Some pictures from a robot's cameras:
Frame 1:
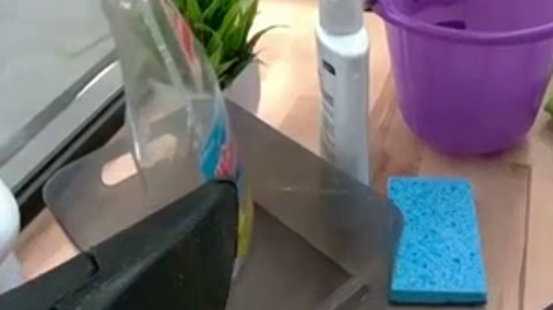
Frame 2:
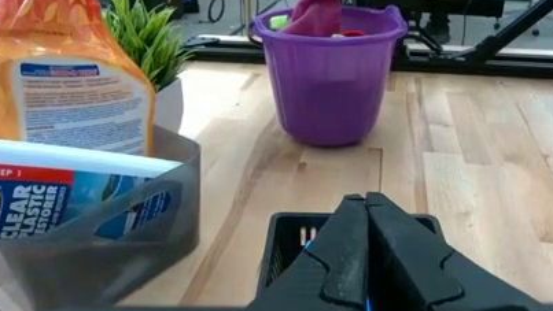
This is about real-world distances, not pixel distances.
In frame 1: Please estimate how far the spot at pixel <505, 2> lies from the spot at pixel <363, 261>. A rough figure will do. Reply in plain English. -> About 0.27 m.
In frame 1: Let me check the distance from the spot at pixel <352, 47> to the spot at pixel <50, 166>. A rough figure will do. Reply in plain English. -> Around 0.28 m, point to point.
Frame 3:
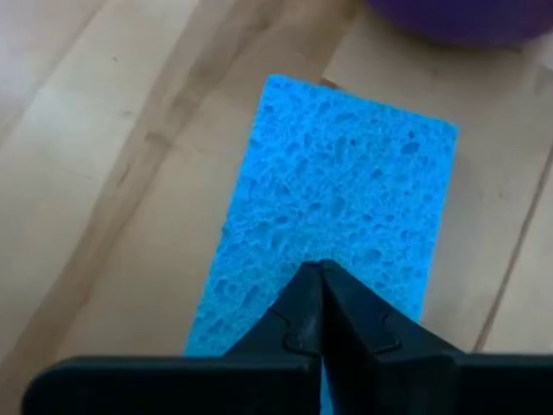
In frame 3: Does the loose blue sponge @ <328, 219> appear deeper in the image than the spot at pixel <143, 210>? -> no
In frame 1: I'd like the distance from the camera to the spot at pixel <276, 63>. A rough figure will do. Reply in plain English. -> About 0.63 m from the camera.
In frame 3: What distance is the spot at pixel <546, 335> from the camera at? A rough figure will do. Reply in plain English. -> Around 0.11 m.
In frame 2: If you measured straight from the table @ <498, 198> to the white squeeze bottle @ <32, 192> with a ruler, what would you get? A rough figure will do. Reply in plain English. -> My estimate is 0.37 m.
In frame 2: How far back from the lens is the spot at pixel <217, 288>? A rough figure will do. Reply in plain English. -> It's roughly 0.32 m from the lens.
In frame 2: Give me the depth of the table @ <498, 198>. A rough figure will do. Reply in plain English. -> 0.40 m, roughly.
